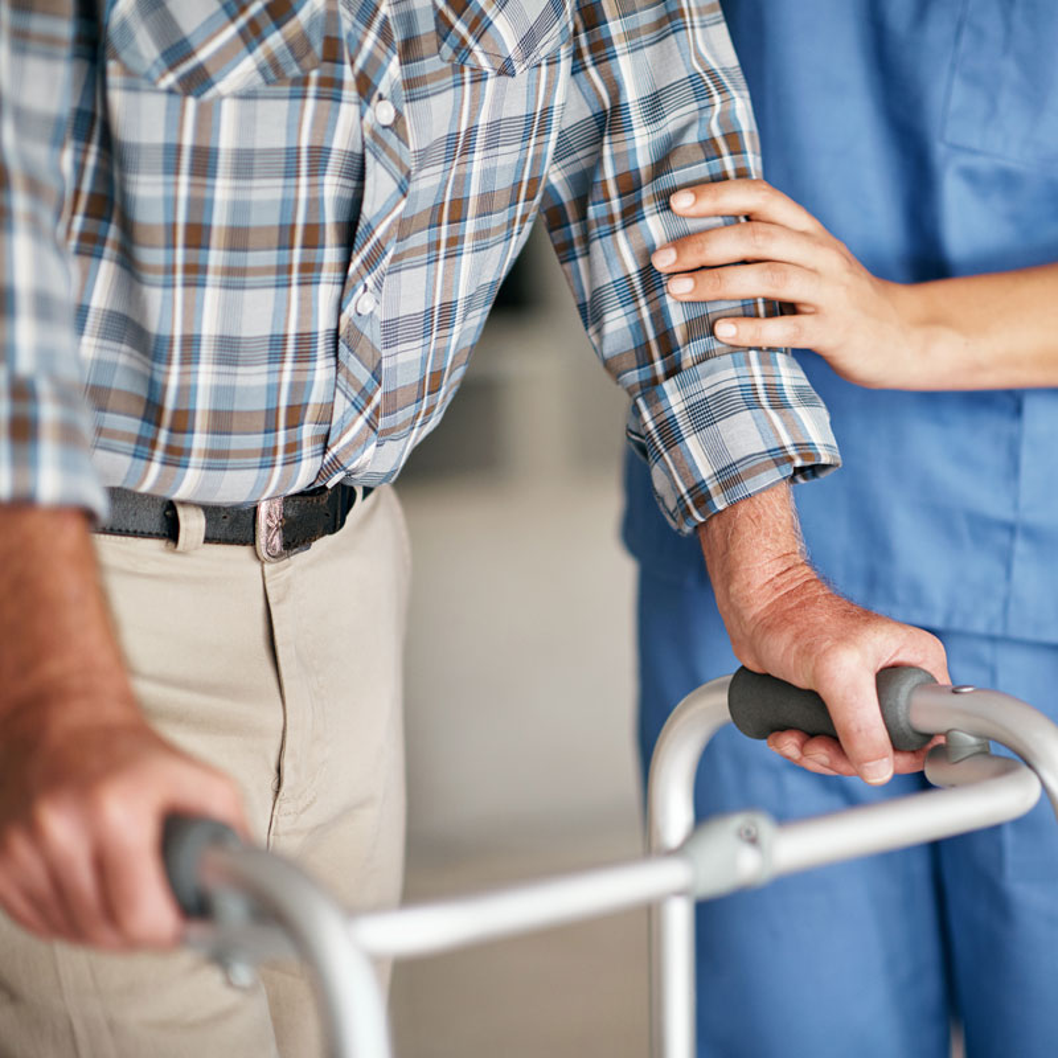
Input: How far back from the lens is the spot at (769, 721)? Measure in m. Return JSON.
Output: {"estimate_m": 1.23}
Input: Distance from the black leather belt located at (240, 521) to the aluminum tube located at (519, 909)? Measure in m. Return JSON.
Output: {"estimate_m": 0.50}
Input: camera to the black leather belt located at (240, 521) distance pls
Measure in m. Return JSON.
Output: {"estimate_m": 1.38}
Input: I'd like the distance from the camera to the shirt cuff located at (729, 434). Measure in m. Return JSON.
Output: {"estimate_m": 1.37}
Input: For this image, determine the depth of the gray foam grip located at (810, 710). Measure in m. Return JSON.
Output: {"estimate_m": 1.22}
